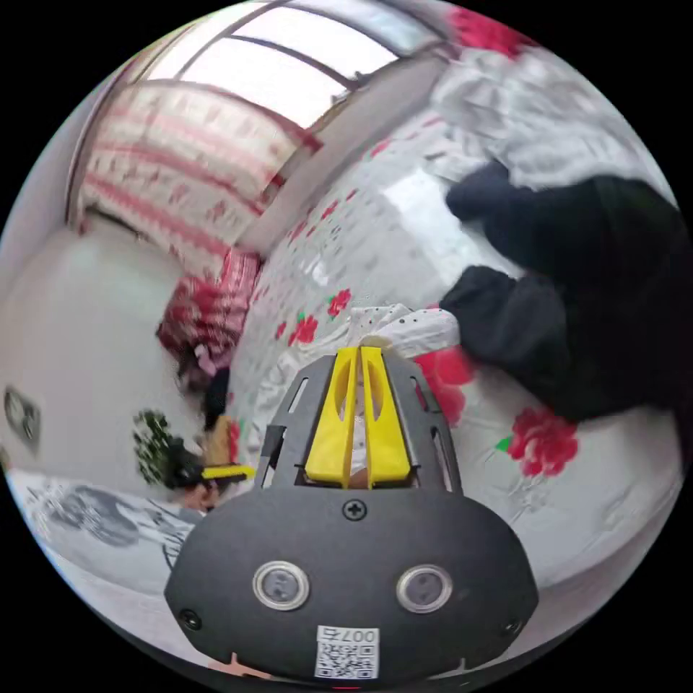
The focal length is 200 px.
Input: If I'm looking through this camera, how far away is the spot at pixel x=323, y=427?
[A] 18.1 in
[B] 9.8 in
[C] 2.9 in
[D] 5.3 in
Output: C
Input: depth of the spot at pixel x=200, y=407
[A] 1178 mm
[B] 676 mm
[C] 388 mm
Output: A
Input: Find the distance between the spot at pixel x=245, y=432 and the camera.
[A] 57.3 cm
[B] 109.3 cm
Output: A
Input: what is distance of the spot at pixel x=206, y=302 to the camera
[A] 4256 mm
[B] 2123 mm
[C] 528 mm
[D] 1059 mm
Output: D
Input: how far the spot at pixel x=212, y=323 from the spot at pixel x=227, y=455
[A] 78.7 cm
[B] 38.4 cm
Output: A
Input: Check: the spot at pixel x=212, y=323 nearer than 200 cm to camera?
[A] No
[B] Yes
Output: B
